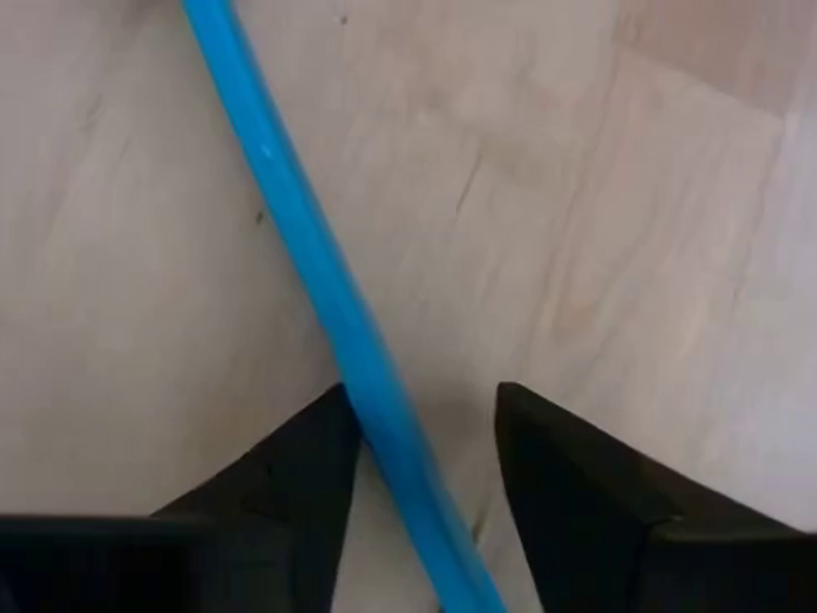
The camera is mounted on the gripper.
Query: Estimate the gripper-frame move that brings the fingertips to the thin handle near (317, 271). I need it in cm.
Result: Left by 1.7 cm, up by 2.9 cm and back by 0.3 cm.
